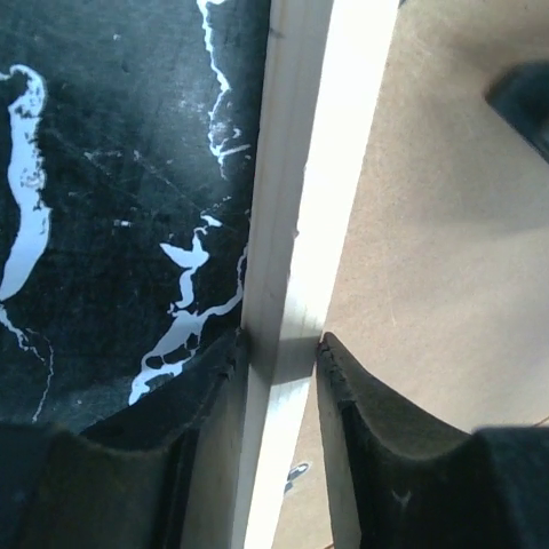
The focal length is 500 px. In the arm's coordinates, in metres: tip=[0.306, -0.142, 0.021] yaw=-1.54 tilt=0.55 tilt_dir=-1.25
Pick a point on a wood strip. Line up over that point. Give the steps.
Wood strip: at (328, 40)
Where the gripper would land: (280, 338)
Offset right in the image ≈ 0.007 m
Offset up in the image ≈ 0.085 m
Image right, in the arm's axes = (cos(yaw), sin(yaw)) = (cos(-1.54), sin(-1.54)) = (0.031, -1.000)
Image up, in the arm's axes = (-sin(yaw), cos(yaw)) = (1.000, 0.031)
Move = offset right × image right + offset up × image up = 0.007 × (0.031, -1.000) + 0.085 × (1.000, 0.031) = (0.085, -0.004) m
New position = tip + move = (0.306, -0.142) + (0.085, -0.004) = (0.391, -0.146) m
Distance to move = √(0.085² + (-0.004)²) = 0.085 m
Already lined up (within 0.02 m)? 0.085 ≥ 0.02, so no
